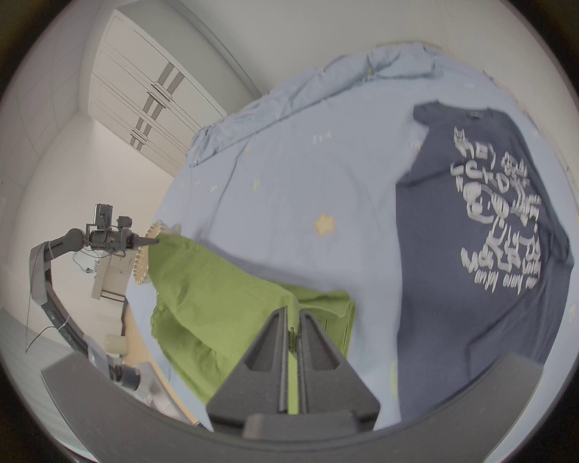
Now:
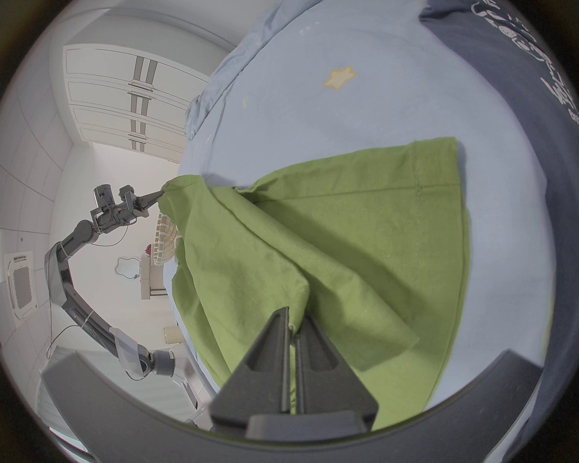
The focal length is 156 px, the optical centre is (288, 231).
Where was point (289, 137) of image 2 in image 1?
[285, 253]
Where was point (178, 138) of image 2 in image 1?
[176, 152]
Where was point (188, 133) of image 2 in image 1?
[191, 160]
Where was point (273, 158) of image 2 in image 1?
[273, 261]
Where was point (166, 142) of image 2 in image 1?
[164, 152]
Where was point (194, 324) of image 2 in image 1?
[193, 352]
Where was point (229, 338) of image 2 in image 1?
[230, 364]
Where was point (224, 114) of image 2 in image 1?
[234, 176]
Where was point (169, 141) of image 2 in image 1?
[166, 151]
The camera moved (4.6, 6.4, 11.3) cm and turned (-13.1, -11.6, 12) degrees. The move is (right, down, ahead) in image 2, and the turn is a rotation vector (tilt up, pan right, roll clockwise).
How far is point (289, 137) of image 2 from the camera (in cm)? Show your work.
In image 1: (285, 253)
Lens distortion: too large to triangulate
Depth by eye ≈ 13.8 cm
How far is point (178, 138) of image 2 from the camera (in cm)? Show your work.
In image 1: (176, 152)
Lens distortion: too large to triangulate
Depth by eye ≈ 137.2 cm
